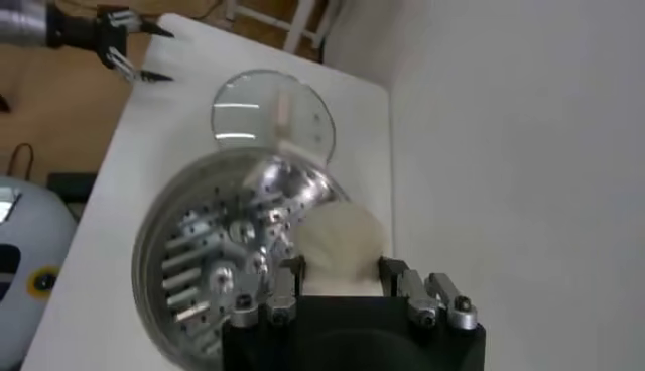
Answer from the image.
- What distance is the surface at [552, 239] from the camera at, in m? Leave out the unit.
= 0.417
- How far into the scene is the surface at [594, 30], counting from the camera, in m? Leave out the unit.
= 0.422
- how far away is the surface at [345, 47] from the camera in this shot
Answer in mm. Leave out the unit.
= 1377
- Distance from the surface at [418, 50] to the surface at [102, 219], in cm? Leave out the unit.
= 76.9
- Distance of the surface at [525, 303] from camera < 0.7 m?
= Yep.
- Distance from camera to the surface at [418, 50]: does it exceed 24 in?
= Yep.
